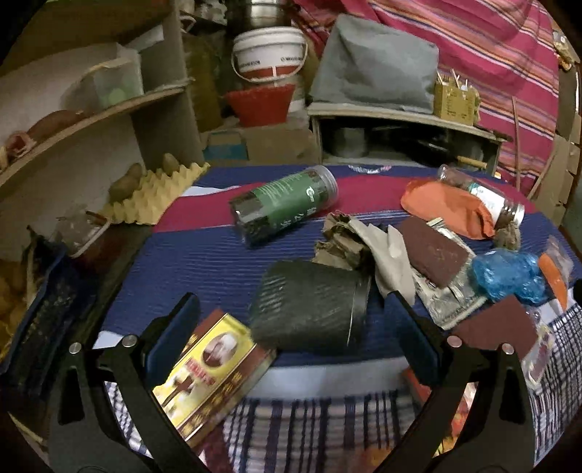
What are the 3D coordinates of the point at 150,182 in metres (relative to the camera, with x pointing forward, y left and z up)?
(0.597, 0.443, 0.157)

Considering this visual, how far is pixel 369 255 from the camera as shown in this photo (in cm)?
19.5

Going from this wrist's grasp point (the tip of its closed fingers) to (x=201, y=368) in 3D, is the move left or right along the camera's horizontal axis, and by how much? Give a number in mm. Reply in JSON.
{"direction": "left", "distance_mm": 62}

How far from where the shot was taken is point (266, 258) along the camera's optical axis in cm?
23.8

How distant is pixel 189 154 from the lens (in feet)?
2.078

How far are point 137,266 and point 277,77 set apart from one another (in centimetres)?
79.1

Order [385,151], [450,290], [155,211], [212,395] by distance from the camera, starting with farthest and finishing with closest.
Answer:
[385,151], [155,211], [450,290], [212,395]

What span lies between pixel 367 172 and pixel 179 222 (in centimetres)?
30.6

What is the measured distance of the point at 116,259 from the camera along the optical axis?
0.384 meters

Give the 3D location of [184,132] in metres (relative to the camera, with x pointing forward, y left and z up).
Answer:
(0.587, 0.327, 0.306)

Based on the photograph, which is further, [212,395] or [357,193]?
[357,193]

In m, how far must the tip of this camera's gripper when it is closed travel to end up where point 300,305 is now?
0.013

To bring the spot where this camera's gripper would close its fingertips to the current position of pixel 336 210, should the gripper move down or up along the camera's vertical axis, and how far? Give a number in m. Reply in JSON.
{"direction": "up", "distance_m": 0.063}

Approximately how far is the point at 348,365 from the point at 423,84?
2.762 feet

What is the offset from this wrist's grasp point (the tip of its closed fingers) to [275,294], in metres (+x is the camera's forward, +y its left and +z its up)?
(0.011, 0.010, -0.005)

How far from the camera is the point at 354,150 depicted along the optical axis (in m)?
0.784

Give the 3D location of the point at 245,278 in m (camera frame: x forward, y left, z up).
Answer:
(0.219, 0.046, -0.046)

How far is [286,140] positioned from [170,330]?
0.598 metres

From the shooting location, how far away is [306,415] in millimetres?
114

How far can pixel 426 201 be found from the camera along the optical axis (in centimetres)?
26.8

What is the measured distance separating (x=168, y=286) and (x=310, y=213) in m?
0.185

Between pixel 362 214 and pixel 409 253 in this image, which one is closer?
pixel 409 253

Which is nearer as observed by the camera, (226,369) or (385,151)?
(226,369)

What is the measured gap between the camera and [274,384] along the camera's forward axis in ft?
0.443

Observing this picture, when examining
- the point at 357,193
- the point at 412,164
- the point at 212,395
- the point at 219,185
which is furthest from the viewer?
the point at 412,164

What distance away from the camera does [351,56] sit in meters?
0.596

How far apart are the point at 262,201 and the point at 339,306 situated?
0.144 meters
